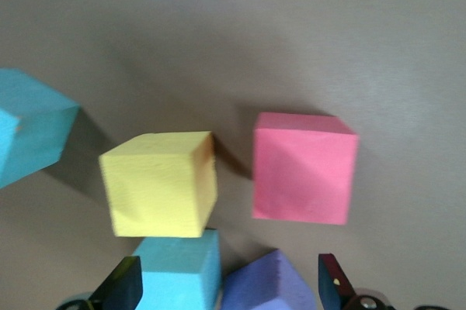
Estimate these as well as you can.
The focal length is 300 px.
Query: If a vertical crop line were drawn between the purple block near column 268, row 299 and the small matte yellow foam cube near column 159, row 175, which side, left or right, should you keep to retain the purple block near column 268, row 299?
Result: right
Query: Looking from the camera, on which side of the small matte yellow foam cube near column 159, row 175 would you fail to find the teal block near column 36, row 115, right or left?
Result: right
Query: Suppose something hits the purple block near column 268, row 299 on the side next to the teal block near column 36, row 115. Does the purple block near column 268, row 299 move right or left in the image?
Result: right
